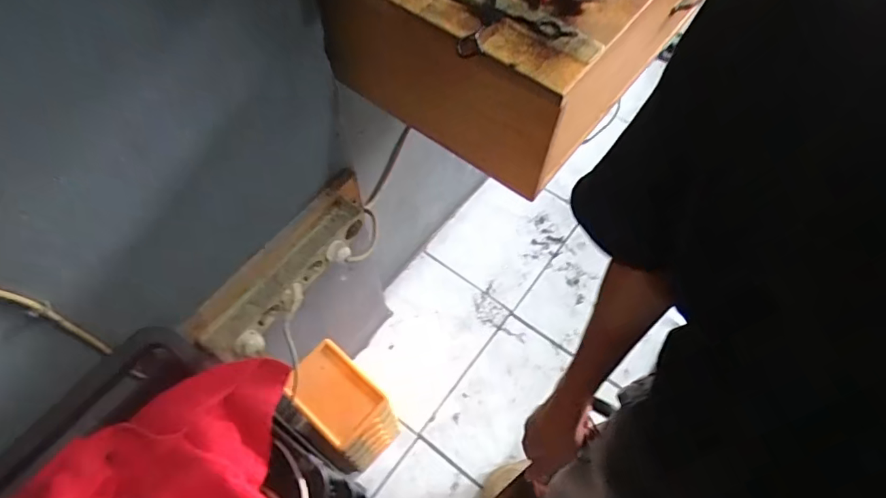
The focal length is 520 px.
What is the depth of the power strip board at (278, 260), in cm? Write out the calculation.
Endpoints: (358, 184), (198, 345)
Real span ≈ 32.0 cm
Span in pixels = sqrt((358 - 198)^2 + (345 - 184)^2) = 227 px
Depth = focal length * real span / span in pixels = 520 * 32.0 / 227 = 73.3 cm
